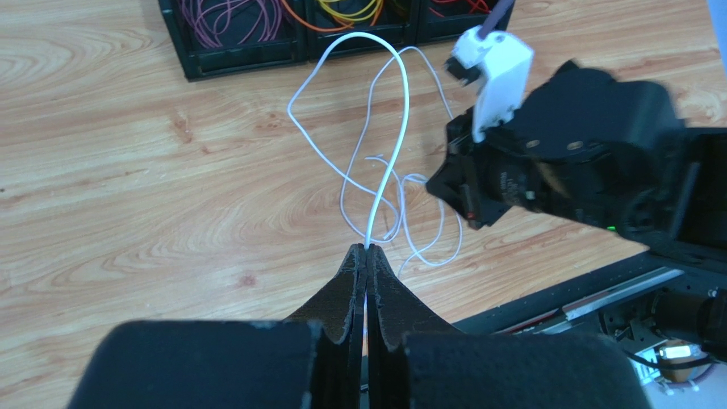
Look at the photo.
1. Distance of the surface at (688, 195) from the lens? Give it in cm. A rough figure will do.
19 cm or so.
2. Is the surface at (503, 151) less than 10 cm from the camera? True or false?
False
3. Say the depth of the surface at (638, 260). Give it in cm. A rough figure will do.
Somewhere near 51 cm.
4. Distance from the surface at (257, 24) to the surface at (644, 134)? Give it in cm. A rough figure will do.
Just about 37 cm.
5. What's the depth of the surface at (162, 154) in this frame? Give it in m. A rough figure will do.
Depth: 0.37 m.
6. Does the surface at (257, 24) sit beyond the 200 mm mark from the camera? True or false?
True
